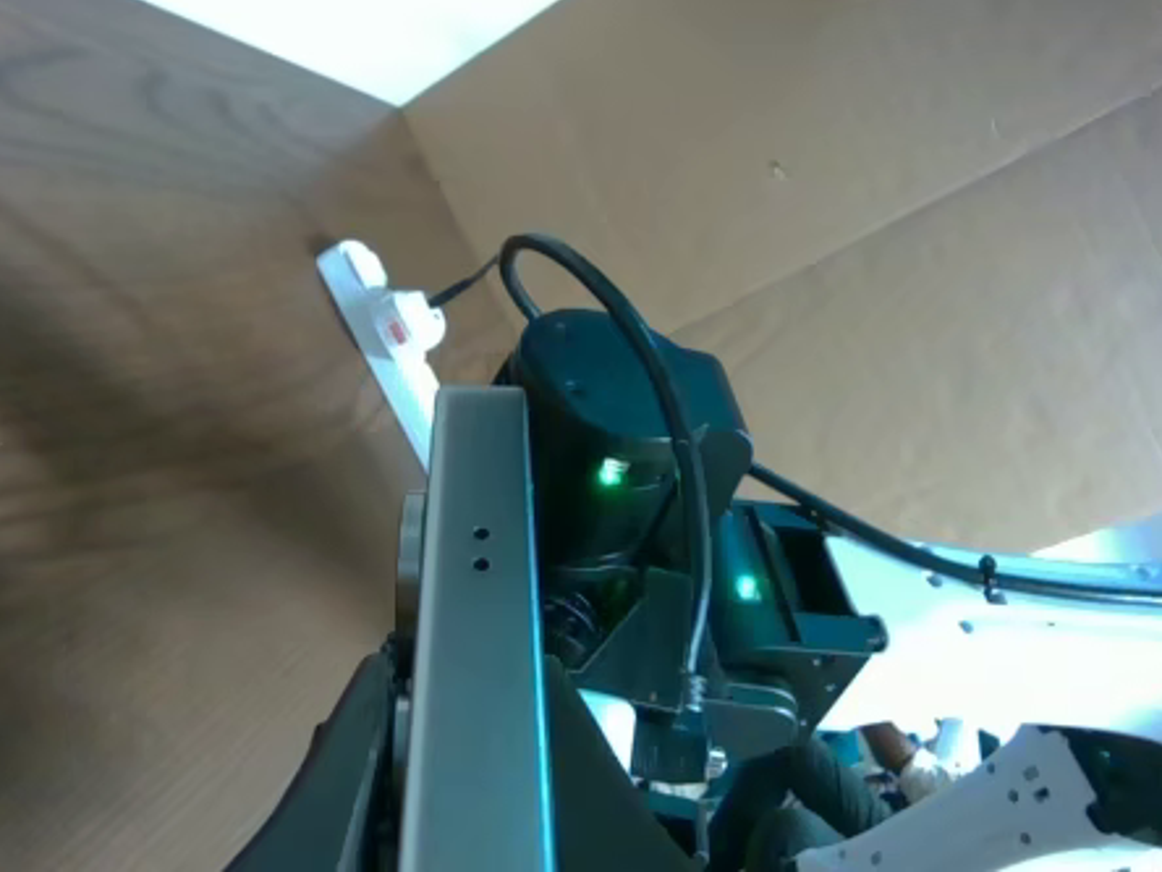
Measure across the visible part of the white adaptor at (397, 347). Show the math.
Real span ≈ 6.7 cm
Endpoints: (370, 363), (443, 323)
Span in pixels = sqrt((443 - 370)^2 + (363 - 323)^2) = 83 px
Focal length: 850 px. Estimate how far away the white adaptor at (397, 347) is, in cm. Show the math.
Depth = focal length * real span / span in pixels = 850 * 6.7 / 83 = 68.6 cm
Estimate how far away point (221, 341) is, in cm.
51.6
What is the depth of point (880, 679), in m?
0.28
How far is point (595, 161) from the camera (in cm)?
101.6
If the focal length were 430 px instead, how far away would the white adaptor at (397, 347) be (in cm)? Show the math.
Depth = focal length * real span / span in pixels = 430 * 6.7 / 83 = 34.7 cm
